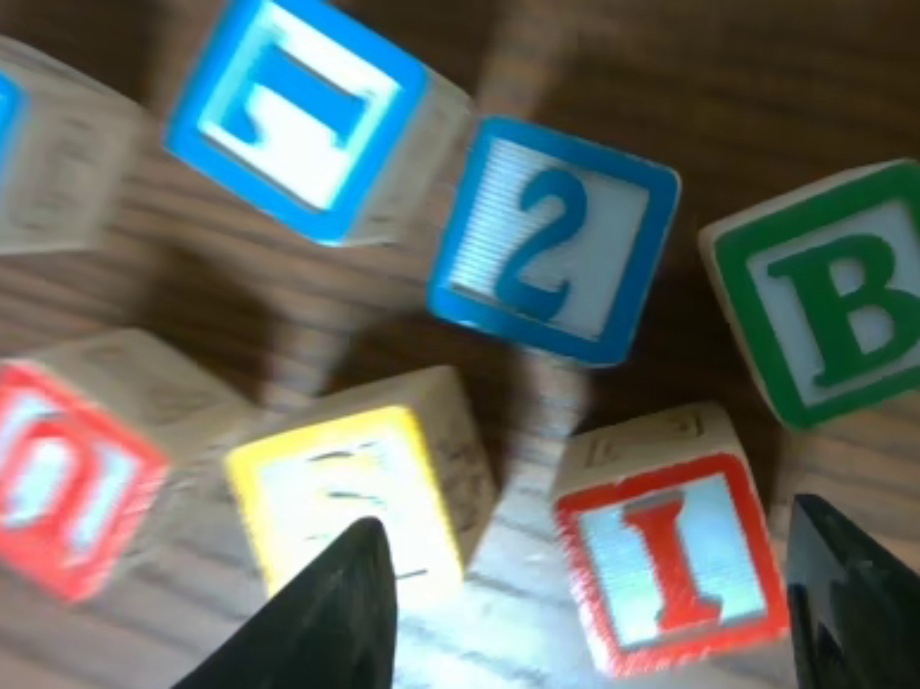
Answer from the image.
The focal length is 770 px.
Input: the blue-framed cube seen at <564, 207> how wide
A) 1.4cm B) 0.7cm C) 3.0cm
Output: C)
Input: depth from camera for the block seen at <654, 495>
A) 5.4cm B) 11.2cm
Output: B)
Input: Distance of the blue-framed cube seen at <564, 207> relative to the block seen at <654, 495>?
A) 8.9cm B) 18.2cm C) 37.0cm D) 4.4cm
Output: D)
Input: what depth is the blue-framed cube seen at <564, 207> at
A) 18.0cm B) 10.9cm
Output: B)
